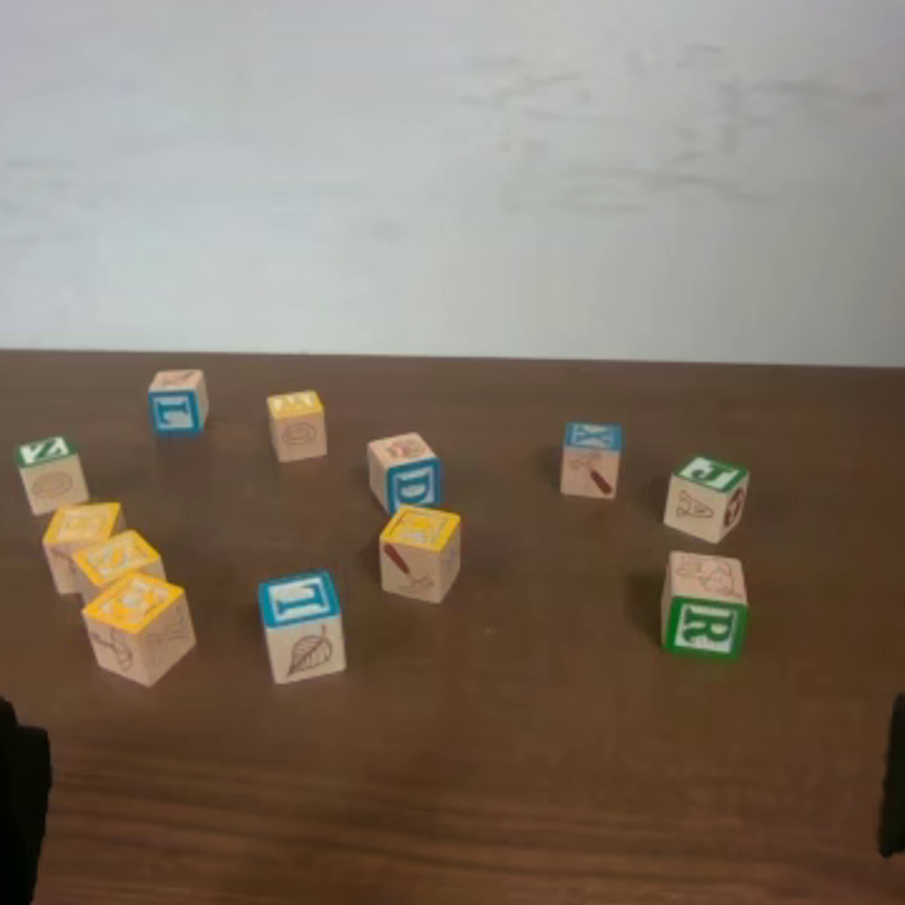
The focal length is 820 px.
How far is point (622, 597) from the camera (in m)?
0.379
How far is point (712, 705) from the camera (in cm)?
32.1
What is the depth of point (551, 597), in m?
0.380
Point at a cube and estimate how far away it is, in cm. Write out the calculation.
Location: (297, 599)
Endpoints: (294, 575), (312, 677)
Span in pixels = √((312 - 294)² + (677 - 575)²) = 104 px
Physical span ≈ 4.2 cm
Depth = focal length · physical span / span in pixels = 820 · 4.2 / 104 = 33.1 cm
